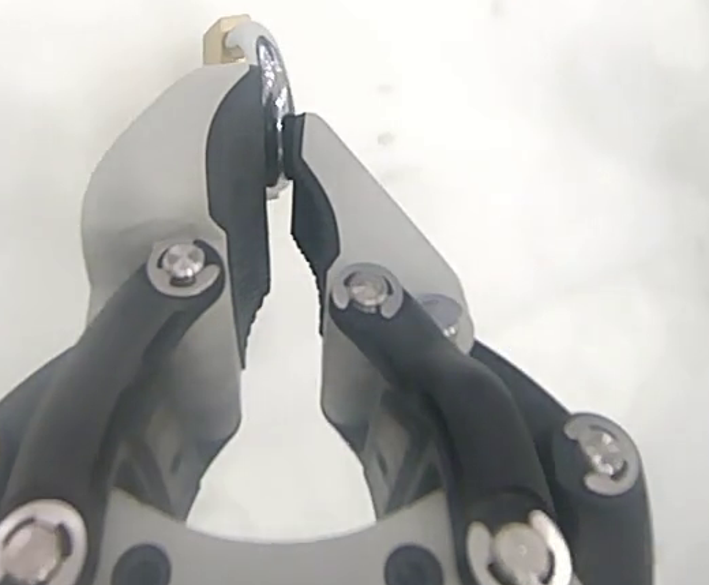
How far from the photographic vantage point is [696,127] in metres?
0.341

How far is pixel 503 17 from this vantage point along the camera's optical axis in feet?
0.821

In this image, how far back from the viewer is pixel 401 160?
234mm

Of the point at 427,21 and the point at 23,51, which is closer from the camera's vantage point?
the point at 23,51

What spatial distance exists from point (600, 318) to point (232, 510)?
0.186m

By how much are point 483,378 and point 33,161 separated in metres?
0.132

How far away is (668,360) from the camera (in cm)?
35.7

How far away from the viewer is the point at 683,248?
1.146 feet

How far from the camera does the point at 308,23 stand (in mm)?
202

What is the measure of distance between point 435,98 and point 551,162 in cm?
7.0

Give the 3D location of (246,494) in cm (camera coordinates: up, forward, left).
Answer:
(-6.4, 22.7, 3.5)

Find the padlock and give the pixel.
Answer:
(224,38)

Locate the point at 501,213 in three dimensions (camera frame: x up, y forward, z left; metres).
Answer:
(0.032, 0.268, -0.059)

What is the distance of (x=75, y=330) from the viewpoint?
18.3 centimetres

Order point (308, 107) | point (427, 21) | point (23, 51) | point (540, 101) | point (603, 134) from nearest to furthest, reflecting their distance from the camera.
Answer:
point (23, 51) → point (308, 107) → point (427, 21) → point (540, 101) → point (603, 134)

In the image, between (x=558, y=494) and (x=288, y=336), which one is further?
(x=288, y=336)

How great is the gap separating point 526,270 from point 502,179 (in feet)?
0.135

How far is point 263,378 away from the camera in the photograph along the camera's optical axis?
22.2cm
